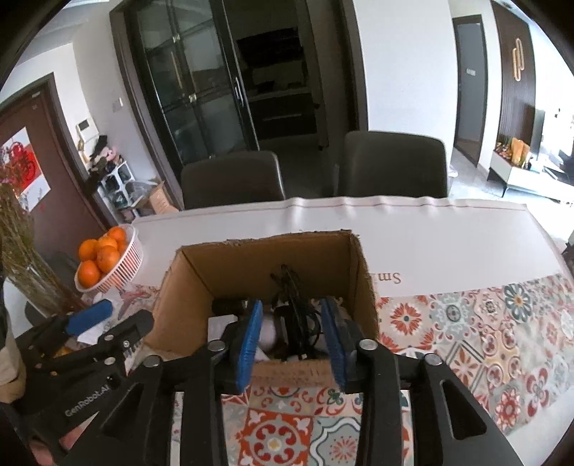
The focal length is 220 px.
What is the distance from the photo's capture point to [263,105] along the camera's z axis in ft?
8.685

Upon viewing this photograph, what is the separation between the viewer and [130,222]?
5.208 feet

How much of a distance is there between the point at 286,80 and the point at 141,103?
7.345 feet

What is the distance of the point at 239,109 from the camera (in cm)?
119.1

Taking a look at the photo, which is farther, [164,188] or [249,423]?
[164,188]

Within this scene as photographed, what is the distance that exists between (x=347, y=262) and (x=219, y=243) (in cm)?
16.5

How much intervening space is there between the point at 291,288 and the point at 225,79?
1.405m

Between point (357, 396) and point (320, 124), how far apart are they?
61.01 inches

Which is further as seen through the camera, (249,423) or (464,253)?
(464,253)

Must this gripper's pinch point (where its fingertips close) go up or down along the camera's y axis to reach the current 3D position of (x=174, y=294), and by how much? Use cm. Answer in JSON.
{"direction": "down", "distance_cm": 2.4}

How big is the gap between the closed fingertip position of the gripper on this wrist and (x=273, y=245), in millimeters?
141

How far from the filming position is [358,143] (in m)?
0.632

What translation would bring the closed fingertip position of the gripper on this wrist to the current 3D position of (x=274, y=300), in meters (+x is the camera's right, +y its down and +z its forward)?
(-0.026, 0.047, 0.209)

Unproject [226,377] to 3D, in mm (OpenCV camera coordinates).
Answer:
(-23, 48, 68)

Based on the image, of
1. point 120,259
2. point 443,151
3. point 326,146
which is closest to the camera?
point 120,259

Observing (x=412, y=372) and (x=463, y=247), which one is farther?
(x=463, y=247)

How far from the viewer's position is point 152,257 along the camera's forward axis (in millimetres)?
522

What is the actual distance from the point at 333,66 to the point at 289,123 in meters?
1.906

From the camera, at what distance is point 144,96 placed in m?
1.079

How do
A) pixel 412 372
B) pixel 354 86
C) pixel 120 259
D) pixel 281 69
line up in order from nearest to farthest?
pixel 412 372 → pixel 120 259 → pixel 354 86 → pixel 281 69

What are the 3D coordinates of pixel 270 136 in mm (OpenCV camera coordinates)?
(-292, -1633, 2985)

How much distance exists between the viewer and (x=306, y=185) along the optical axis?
194.0 centimetres

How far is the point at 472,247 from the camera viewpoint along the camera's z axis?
1.186ft

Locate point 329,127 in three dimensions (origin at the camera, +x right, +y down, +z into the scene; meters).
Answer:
(0.270, -0.823, 1.355)

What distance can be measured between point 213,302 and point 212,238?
0.728 ft

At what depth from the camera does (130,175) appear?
146.0 centimetres

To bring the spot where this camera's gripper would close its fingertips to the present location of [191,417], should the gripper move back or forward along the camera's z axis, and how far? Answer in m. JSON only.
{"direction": "back", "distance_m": 0.083}
